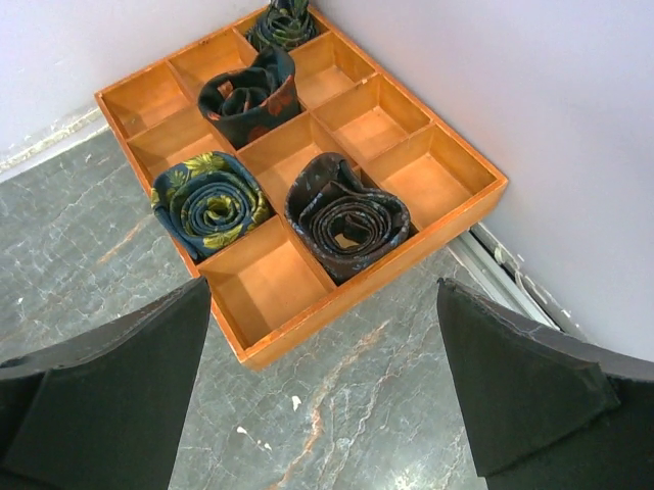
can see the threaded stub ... False.
larger camera distance the spot at pixel (89,275) or the spot at pixel (504,159) ... The spot at pixel (89,275).
closer one (the spot at pixel (605,219), the spot at pixel (54,139)) ... The spot at pixel (605,219).
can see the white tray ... False.
estimated depth of the orange tray at (409,255) ... 32.4 cm.
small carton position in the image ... Not visible.
